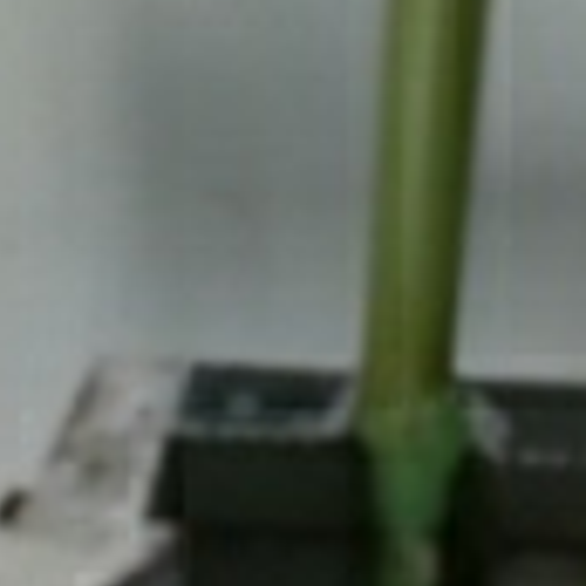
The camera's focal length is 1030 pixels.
the point at (x=323, y=344) depth estimate:
0.199 m
range to the point at (x=282, y=194):
0.188 m
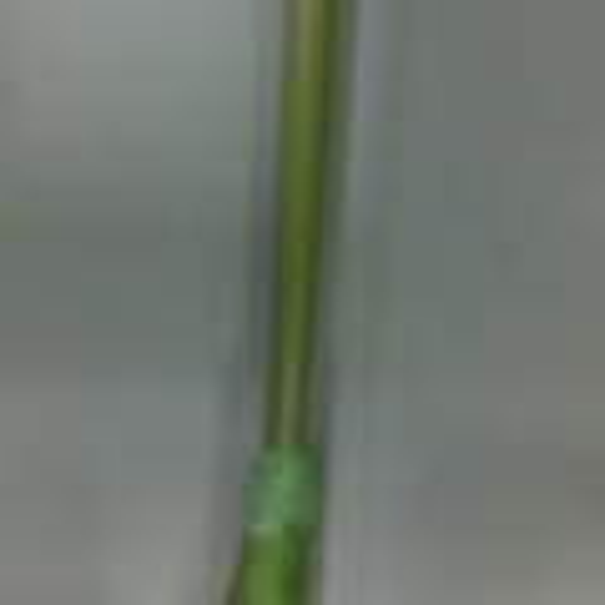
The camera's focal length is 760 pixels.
the stem near (x=299, y=254) depth estimate:
0.079 m
range to the point at (x=7, y=239):
0.084 m
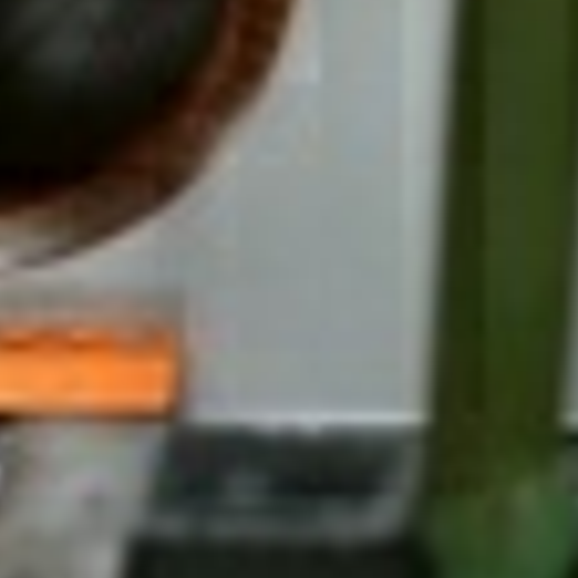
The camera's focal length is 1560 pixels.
the point at (x=25, y=263) depth estimate:
0.203 m
range to the point at (x=387, y=221):
0.366 m
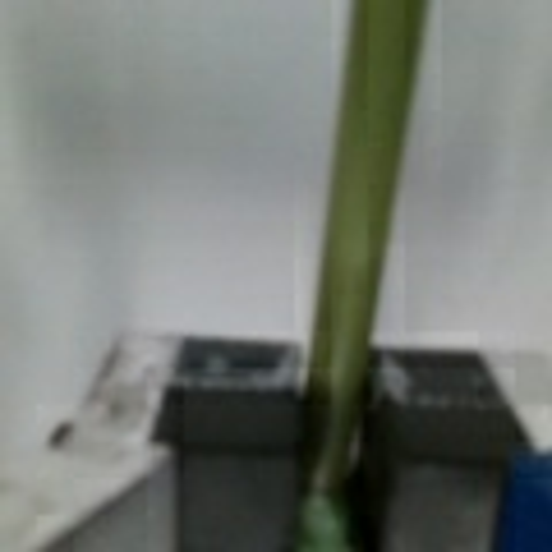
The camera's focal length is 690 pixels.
the point at (x=85, y=269) depth estimate:
0.180 m
range to the point at (x=457, y=227):
0.174 m
